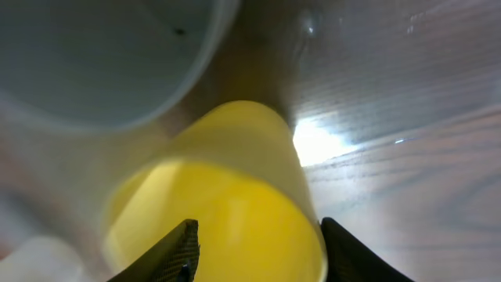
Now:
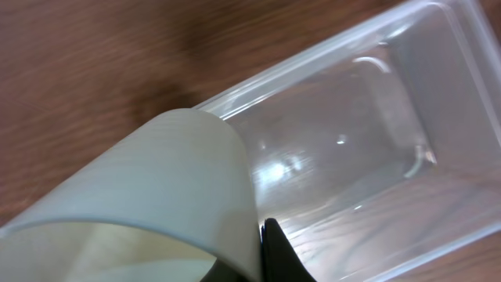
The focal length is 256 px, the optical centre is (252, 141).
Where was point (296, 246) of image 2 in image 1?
[385, 158]
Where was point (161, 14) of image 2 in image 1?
out of view
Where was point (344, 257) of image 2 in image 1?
[473, 187]
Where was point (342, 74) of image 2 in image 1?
out of view
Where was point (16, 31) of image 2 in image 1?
out of view
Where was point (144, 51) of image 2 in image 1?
out of view
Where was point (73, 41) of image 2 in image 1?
out of view
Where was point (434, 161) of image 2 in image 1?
out of view
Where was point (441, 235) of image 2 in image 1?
out of view
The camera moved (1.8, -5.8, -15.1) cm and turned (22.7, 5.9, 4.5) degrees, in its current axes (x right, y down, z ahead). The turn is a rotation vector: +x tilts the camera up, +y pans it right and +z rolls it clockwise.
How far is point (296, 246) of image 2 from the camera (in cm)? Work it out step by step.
In image 1: (385, 158)
Lens distortion: small
Without the rotation = (385, 158) rotated by (-22.7, -5.9, -4.5) degrees = (369, 254)
Disparity in x = 369 − 296 = 73 px
Pixels from centre = 369 − 252 = 117 px
Depth = (focal length × move right − pixels from centre × move ahead) ÷ disparity = (256 × 1.8 − 117 × (-15.1)) ÷ 73 = (460.8 − (-1766.7)) ÷ 73 = 2227.5 ÷ 73 = 30.5 cm
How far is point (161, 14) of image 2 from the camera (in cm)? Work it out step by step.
In image 1: out of view, so can't triangulate
Depth ≈ 27.0 cm
